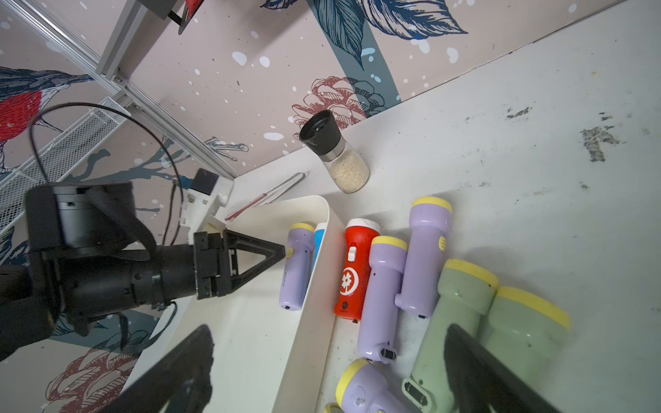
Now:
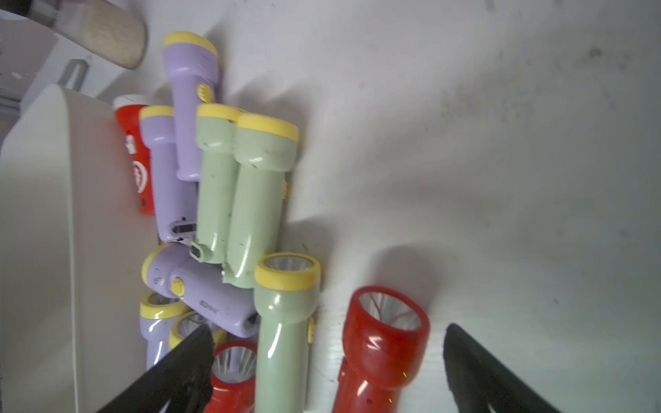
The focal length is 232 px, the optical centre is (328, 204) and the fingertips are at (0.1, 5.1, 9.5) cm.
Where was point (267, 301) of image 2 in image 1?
out of view
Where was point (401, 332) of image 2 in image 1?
out of view
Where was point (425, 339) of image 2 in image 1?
out of view
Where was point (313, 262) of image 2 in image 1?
out of view
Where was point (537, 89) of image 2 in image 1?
out of view
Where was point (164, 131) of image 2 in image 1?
[393, 258]
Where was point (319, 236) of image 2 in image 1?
out of view
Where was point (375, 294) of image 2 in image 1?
out of view
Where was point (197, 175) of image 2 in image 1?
[418, 310]
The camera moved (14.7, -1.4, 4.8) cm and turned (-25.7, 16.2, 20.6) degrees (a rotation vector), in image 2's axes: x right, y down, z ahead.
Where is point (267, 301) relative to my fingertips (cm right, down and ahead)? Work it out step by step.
Match in image 1: out of view, so can't triangulate
Depth by eye ≈ 14.6 cm
Right of the camera ≈ -3.9 cm
Down from the camera ≈ 5.7 cm
Offset = (right, down, depth) - fingertips = (-3.9, 5.7, 14.6) - (0.1, 5.1, 9.5) = (-4.0, 0.6, 5.1) cm
Would the fingertips close on that exact spot? no
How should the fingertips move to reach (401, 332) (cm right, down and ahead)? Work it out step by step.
Match in image 1: out of view, so can't triangulate
Depth by eye ≈ 11.3 cm
Right of the camera ≈ 3.5 cm
Down from the camera ≈ 5.8 cm
Offset = (right, down, depth) - fingertips = (3.5, 5.8, 11.3) - (0.1, 5.1, 9.5) = (3.4, 0.7, 1.8) cm
Would the fingertips close on that exact spot? maybe
